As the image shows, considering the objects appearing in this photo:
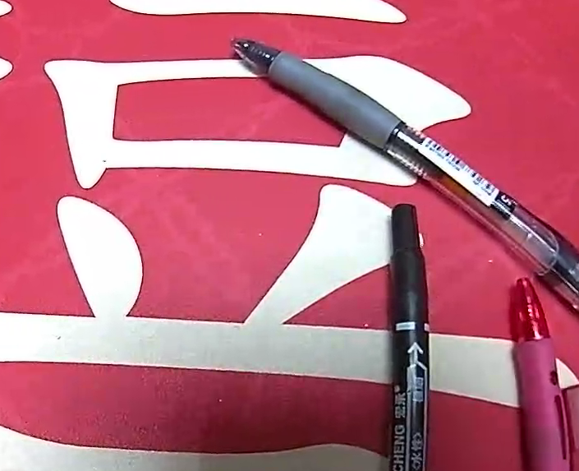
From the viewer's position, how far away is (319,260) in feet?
0.421

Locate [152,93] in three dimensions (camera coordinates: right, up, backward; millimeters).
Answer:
(-40, 44, -146)

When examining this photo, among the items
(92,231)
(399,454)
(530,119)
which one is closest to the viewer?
(399,454)

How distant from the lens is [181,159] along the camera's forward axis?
0.137m

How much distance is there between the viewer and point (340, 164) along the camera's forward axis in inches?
5.49

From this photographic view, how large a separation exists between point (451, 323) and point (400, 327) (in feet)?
0.059

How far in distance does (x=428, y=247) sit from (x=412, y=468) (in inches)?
2.25

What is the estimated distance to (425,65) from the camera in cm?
15.7

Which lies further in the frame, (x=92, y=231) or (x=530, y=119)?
(x=530, y=119)

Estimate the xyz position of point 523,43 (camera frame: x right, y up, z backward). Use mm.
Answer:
(89, 76, -168)

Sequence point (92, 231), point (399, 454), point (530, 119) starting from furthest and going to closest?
point (530, 119) → point (92, 231) → point (399, 454)

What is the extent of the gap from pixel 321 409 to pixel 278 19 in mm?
124

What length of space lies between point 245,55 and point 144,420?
10.8 centimetres

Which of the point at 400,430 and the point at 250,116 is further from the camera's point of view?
the point at 250,116

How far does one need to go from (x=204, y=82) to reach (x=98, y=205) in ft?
0.164

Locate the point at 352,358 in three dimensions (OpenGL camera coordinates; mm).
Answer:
(16, -29, -119)

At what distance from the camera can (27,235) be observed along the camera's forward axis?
0.126 meters

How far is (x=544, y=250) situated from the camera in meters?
0.126

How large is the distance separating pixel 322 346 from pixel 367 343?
1.1 centimetres

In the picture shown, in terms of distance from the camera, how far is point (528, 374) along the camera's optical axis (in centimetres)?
11.3

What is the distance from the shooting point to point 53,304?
0.391 feet

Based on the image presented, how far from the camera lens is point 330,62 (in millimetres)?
154

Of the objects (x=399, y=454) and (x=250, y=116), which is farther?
(x=250, y=116)
